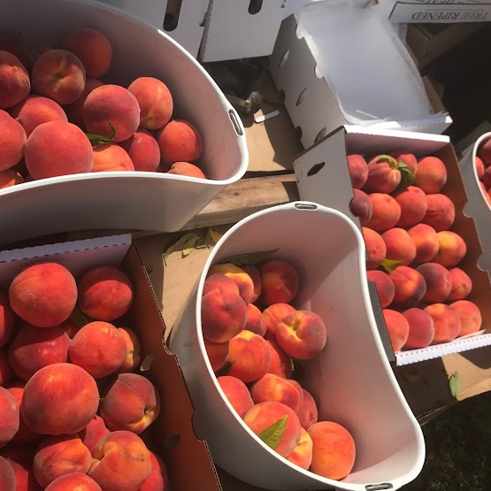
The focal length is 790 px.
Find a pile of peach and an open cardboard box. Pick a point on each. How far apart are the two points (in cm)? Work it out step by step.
Pile of peach: pixel (270, 363), depth: about 109.0 cm
Open cardboard box: pixel (340, 192), depth: about 124.4 cm
Offset across the image: about 27.3 cm
Depth offset = 124.4 - 109.0 = 15.4 cm
Distance = sqrt(offset across the image^2 + depth offset^2) = sqrt(27.3^2 + 15.4^2) = 31.3 cm
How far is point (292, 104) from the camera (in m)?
1.456
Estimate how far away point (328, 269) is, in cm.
118.4
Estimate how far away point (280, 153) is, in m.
1.424
